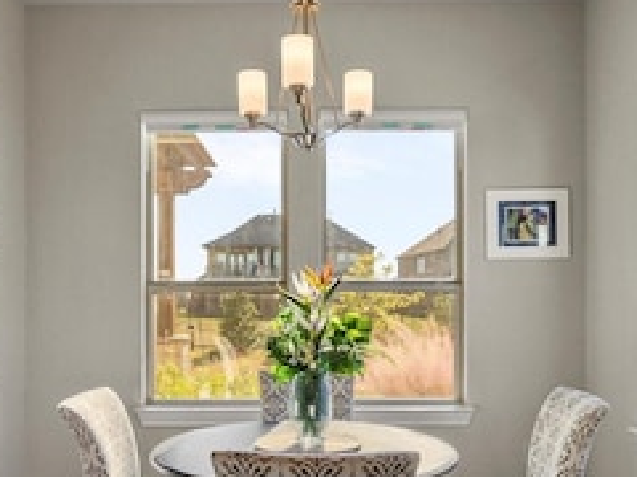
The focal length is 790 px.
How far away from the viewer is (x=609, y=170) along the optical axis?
4304 millimetres

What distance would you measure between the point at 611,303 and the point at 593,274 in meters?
0.30

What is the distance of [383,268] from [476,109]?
105 centimetres

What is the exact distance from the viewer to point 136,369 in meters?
4.48

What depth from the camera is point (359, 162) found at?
468 cm

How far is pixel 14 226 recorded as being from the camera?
14.4 feet

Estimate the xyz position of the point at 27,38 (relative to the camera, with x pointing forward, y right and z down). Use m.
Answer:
(4.65, -1.69, -1.14)

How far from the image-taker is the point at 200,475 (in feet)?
7.72

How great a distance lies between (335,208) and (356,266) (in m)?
0.36

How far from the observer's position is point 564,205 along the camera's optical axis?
4604 mm

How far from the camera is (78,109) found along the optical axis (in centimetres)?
462

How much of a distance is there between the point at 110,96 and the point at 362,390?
7.36 ft

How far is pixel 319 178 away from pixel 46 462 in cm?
226

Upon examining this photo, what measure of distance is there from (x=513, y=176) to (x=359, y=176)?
88cm

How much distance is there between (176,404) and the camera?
4484 millimetres

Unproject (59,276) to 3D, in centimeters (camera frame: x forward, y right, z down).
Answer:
(454, -150, 23)

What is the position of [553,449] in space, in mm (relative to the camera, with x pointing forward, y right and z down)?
(2677, 801, 727)

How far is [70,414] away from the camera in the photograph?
2.46 meters
